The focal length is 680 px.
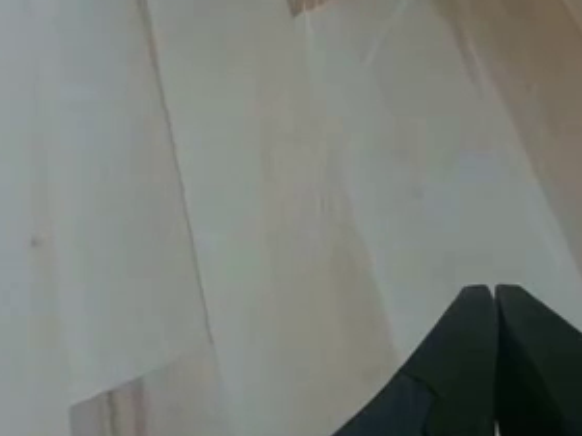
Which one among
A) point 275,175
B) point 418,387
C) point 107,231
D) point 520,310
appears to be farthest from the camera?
point 107,231

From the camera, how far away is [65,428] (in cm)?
18.2

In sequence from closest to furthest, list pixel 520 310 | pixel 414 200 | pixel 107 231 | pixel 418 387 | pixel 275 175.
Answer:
pixel 418 387
pixel 520 310
pixel 414 200
pixel 275 175
pixel 107 231

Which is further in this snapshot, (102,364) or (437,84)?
(102,364)

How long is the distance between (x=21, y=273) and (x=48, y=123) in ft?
0.152

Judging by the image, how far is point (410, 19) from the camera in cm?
17.1

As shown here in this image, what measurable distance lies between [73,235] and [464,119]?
113mm

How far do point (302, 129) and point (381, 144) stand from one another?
0.023 meters

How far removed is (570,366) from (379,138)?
0.331 ft

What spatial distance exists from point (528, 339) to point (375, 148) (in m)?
0.091

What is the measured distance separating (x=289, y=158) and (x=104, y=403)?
75 millimetres

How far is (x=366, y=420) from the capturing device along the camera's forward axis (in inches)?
2.51

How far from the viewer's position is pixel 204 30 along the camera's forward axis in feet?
0.669

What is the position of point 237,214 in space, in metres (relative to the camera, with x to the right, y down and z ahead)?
(-0.013, -0.001, 0.178)

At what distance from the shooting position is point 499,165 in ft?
0.486

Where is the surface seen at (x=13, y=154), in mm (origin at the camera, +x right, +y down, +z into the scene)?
(-82, -20, 224)

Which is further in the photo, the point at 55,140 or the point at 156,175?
the point at 55,140

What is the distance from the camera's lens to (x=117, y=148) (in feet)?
0.673

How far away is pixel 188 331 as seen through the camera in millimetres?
174

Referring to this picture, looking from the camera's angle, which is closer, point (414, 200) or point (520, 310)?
point (520, 310)

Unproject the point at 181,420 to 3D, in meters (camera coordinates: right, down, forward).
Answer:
(-0.024, 0.047, 0.167)

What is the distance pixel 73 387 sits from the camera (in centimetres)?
18.5

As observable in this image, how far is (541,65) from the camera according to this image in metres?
0.150
